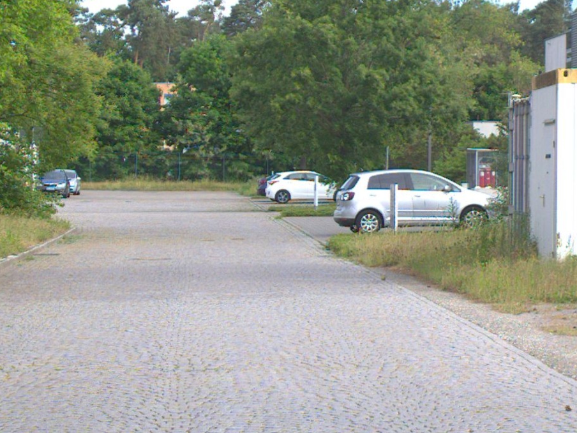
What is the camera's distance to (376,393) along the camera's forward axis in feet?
49.3

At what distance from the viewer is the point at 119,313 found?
23.5 metres

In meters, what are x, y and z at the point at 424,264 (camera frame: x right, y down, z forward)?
(2.10, 0.73, 33.59)

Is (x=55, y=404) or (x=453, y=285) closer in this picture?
(x=55, y=404)

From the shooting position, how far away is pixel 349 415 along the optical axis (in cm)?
1348

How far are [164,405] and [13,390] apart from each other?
151cm

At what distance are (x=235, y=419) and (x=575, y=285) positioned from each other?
1312 centimetres

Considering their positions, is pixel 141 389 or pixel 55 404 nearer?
pixel 55 404

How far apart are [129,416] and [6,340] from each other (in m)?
6.28

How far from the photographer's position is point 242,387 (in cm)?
1521

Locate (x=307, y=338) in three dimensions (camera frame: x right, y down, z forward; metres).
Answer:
(0.18, 1.09, 19.62)

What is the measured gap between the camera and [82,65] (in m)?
54.4

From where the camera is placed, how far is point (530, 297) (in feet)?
82.8

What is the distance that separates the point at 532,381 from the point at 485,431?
3.15 metres

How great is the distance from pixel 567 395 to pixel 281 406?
2063mm

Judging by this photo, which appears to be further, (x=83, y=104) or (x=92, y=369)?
(x=83, y=104)

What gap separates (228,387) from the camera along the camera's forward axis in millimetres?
15194

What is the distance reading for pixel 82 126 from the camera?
56.4 metres

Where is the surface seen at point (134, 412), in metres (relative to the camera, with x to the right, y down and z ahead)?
(-0.97, 1.23, 13.81)

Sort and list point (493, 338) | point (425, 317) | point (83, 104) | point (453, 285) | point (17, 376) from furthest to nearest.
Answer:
point (83, 104), point (453, 285), point (425, 317), point (493, 338), point (17, 376)

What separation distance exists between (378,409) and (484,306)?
35.5 feet

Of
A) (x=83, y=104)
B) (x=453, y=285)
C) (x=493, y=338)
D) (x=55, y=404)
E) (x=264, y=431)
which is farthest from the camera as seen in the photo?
(x=83, y=104)

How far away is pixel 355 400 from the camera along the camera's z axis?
14515mm
